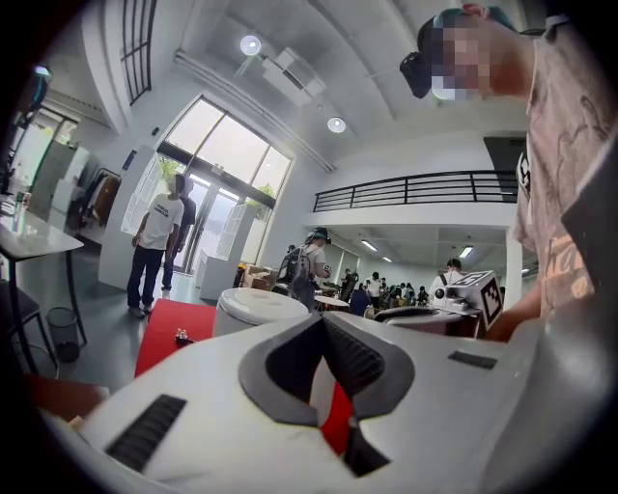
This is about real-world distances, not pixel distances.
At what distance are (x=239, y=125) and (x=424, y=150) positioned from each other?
4462mm

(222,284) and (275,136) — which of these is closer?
(222,284)

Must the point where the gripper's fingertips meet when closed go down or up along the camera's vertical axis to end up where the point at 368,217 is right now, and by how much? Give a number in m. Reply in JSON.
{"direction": "up", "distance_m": 0.645}

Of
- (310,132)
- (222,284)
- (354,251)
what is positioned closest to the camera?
(222,284)

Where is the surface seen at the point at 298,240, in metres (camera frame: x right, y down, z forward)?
(-0.446, -0.113, 4.193)

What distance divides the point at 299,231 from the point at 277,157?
2181mm

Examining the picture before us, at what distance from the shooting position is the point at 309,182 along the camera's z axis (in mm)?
4273

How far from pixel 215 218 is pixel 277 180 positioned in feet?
6.131

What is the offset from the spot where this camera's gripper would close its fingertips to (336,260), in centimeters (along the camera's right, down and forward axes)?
(86.0, 55.0, 549.9)

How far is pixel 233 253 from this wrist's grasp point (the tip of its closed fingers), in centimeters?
246.7

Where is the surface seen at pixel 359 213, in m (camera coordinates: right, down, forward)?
(1.045, -0.714, 3.231)

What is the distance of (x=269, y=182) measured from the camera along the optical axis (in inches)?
140.34

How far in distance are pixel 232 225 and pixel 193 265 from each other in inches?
50.26

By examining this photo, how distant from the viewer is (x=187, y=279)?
2162mm

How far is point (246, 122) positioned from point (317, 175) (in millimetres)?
2571

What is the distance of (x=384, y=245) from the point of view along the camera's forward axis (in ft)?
14.797

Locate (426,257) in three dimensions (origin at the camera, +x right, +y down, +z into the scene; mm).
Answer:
(3749, 422, 4170)

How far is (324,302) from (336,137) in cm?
463.8

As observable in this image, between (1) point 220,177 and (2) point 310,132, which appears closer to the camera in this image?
(1) point 220,177

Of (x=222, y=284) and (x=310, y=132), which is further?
(x=310, y=132)

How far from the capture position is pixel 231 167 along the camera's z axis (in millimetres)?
2858

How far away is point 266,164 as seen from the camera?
11.229 feet

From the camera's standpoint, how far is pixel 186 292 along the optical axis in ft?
5.523

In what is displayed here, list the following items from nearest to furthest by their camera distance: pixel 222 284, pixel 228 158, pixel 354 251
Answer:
pixel 222 284 < pixel 228 158 < pixel 354 251

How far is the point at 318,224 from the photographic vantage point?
4.058 metres

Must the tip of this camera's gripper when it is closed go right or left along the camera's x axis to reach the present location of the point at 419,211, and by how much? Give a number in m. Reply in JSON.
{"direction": "right", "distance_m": 1.924}

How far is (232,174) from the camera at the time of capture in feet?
9.522
